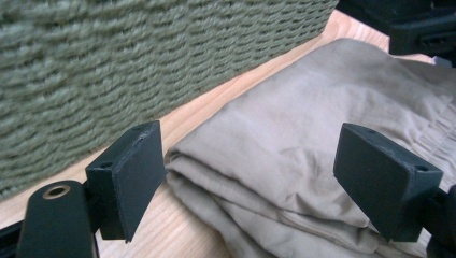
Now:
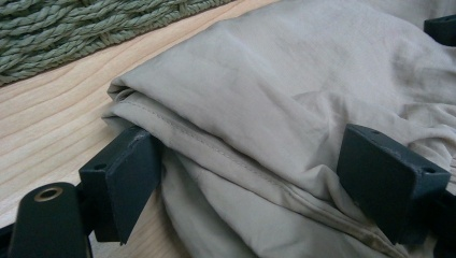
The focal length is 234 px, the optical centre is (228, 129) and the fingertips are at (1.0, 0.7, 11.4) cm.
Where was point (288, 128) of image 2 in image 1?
[277, 171]
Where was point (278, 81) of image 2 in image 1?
[269, 141]
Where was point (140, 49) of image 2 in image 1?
[176, 119]
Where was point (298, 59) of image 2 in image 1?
[281, 124]
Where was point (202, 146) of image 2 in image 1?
[227, 188]
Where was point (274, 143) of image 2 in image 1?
[270, 179]
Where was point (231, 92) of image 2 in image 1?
[241, 153]
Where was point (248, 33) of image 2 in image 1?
[248, 110]
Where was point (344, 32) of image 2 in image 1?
[310, 105]
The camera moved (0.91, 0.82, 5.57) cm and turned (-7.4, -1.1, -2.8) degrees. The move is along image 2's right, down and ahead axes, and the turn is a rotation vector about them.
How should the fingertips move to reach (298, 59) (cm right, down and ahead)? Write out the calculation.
In image 1: (281, 124)
Lens distortion: small
Corrected for the turn = (281, 124) rotated by (7.4, 1.1, 2.8) degrees = (287, 96)
Shift in y = 96 - 59 = 37 px
Pixels from centre = 96 - 129 = -33 px
Depth = (focal length * move down - pixels from centre * move ahead) / shift = (234 * 0.82 - (-33) * 5.57) / 37 = (191.88 - (-183.81)) / 37 = 375.69 / 37 = 10.2 cm
Right of the camera = (x - centre x) * depth / focal length = (298 - 228) * 10.2 / 234 = 3.1 cm
Down from the camera = (y - centre y) * depth / focal length = (59 - 129) * 10.2 / 234 = -3.1 cm
Offset = (right, down, depth) - fingertips = (3.1, -3.1, 10.2) - (1.0, 0.7, 11.4) = (2.1, -3.8, -1.2) cm
Between the fingers? no
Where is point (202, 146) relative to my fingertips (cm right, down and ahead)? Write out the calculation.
In image 1: (227, 188)
Lens distortion: small
Corrected for the turn = (227, 188) rotated by (7.4, 1.1, 2.8) degrees = (229, 157)
Shift in x = 229 - 202 = 27 px
Pixels from centre = 229 - 228 = 1 px
Depth = (focal length * move right - pixels from centre * move ahead) / shift = (234 * 0.91 - 1 * 5.57) / 27 = (212.94 - 5.57) / 27 = 207.37 / 27 = 7.7 cm
Right of the camera = (x - centre x) * depth / focal length = (202 - 228) * 7.7 / 234 = -0.9 cm
Down from the camera = (y - centre y) * depth / focal length = (146 - 129) * 7.7 / 234 = 0.6 cm
Offset = (right, down, depth) - fingertips = (-0.9, 0.6, 7.7) - (1.0, 0.7, 11.4) = (-1.9, -0.1, -3.7) cm
Between the fingers? maybe
